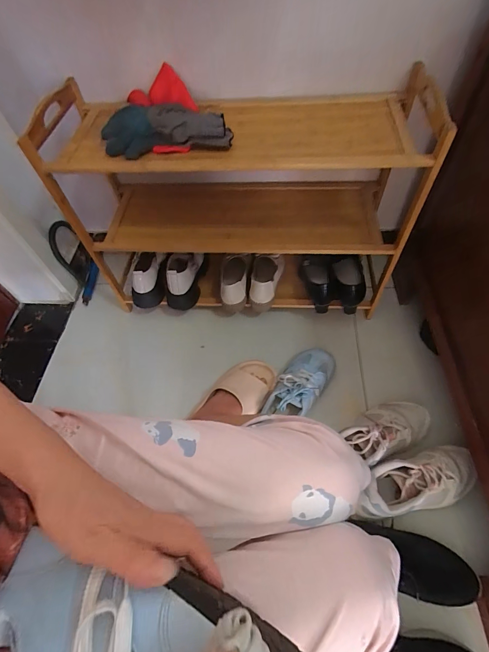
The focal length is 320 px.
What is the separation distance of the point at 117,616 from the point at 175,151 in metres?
0.601

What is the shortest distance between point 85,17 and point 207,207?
395mm

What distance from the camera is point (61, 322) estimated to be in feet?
3.069

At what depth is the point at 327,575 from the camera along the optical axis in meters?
0.266

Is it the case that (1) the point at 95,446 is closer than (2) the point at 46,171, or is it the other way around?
(1) the point at 95,446

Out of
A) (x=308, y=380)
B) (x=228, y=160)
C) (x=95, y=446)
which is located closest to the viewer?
(x=95, y=446)

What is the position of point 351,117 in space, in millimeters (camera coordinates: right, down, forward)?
(183, -358, 557)

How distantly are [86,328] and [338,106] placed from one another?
2.660ft

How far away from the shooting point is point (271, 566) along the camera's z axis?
0.273 meters

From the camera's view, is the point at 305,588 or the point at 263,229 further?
the point at 263,229

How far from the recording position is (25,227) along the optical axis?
2.386 feet

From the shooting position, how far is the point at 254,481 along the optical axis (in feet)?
0.982

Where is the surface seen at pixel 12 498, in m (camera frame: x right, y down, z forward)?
(-0.200, 0.149, 0.280)

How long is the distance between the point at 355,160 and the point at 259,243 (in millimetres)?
247

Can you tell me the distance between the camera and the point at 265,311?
852mm

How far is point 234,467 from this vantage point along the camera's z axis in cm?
30.4

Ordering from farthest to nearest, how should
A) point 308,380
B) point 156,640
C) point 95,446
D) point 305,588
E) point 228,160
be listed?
point 308,380 > point 228,160 > point 95,446 > point 305,588 > point 156,640

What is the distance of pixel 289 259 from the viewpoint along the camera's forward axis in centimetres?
85.1

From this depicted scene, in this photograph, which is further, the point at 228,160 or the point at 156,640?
the point at 228,160

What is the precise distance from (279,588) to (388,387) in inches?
23.50

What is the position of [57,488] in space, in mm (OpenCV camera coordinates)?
(-124, 108, 215)

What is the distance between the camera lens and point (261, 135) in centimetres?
57.8

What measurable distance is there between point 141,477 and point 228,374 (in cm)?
45.3
